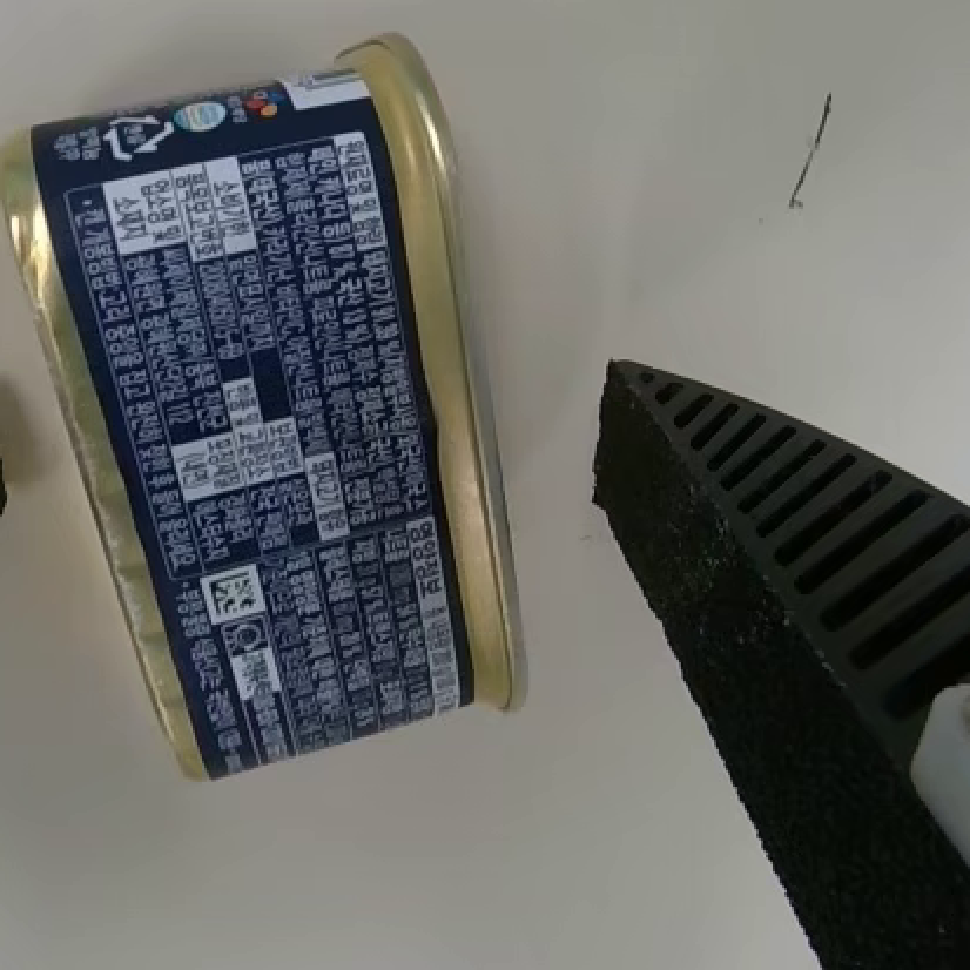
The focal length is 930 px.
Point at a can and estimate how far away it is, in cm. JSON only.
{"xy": [240, 264], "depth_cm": 10.6}
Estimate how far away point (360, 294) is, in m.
0.110
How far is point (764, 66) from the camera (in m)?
0.180
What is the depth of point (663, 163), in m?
0.180
